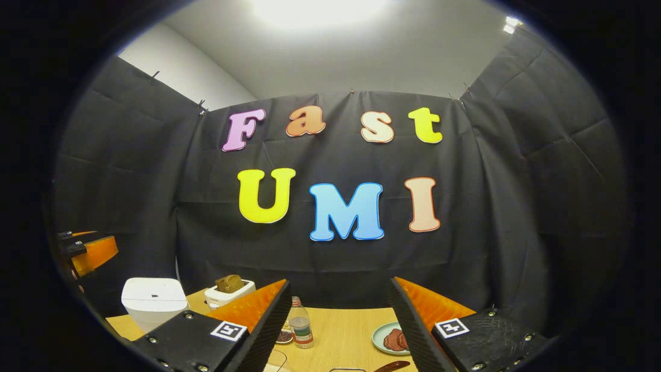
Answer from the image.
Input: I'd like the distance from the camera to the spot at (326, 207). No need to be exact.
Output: 91 centimeters
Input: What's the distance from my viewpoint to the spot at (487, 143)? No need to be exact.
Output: 78 centimeters
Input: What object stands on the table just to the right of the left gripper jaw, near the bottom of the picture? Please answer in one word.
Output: Bottle
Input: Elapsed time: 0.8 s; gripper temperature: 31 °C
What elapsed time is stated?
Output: 0.8 s
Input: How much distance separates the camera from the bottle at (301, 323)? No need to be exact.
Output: 38 centimeters
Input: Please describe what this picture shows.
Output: A gripper with two black and orange jaws is positioned over a wooden table holding several household and food items, in front of a black cloth backdrop decorated with colourful letters.
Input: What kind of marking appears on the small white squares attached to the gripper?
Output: Each square bears a black and white fiducial-style pattern.
